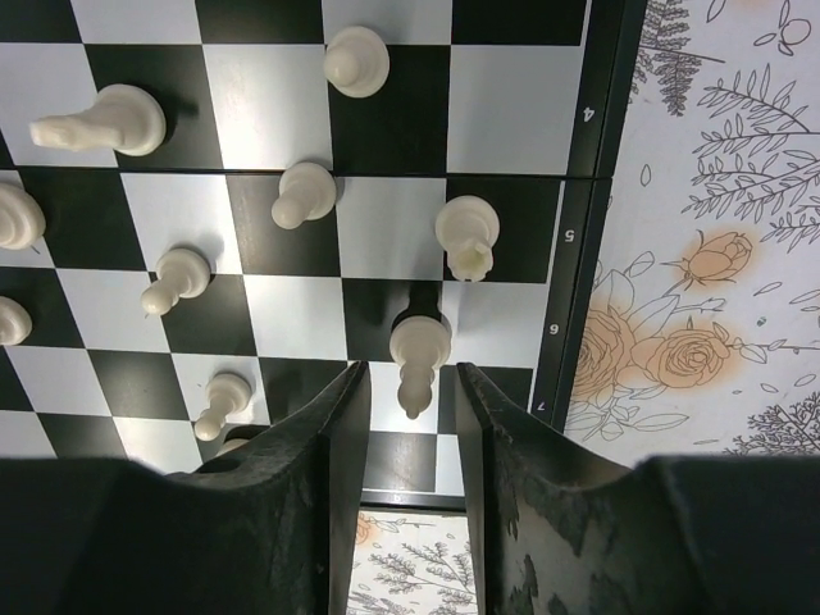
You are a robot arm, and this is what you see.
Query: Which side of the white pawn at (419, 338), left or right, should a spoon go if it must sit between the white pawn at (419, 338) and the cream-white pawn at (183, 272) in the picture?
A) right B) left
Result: B
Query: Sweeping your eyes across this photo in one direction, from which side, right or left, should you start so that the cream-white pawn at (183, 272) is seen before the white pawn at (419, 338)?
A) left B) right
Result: A
